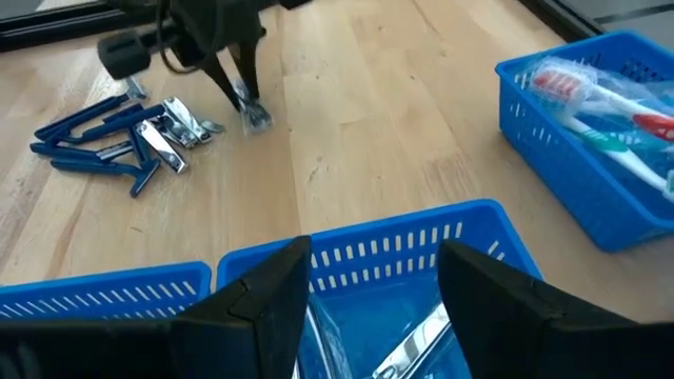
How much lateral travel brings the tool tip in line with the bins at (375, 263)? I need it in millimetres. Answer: For the bins at (375, 263): 11 millimetres right.
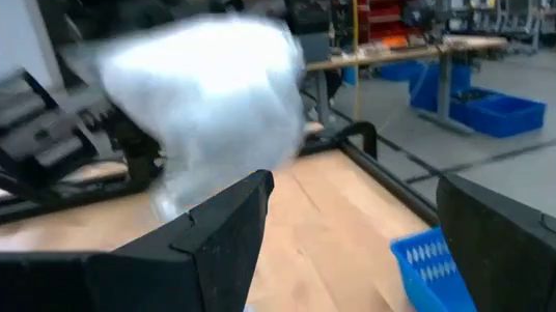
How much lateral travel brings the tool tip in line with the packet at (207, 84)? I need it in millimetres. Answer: For the packet at (207, 84): 44 millimetres left.
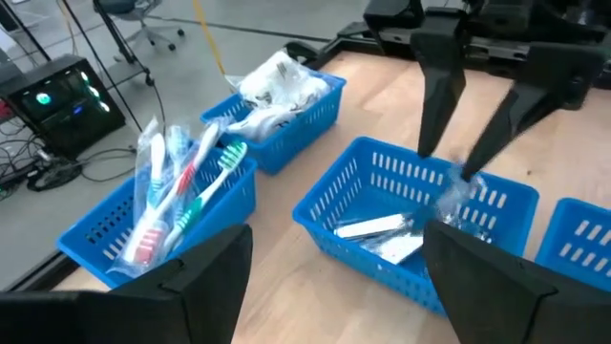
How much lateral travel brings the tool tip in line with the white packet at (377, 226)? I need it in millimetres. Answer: For the white packet at (377, 226): 52 millimetres right.
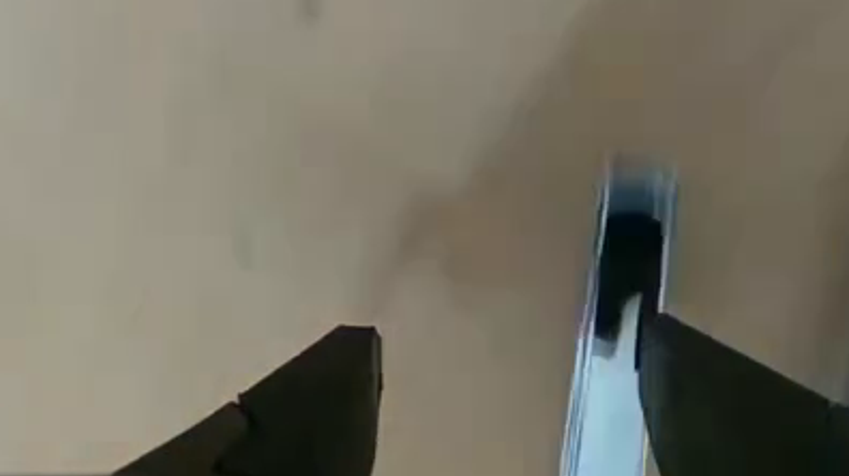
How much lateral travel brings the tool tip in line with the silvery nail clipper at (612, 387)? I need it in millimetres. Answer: For the silvery nail clipper at (612, 387): 21 millimetres right.
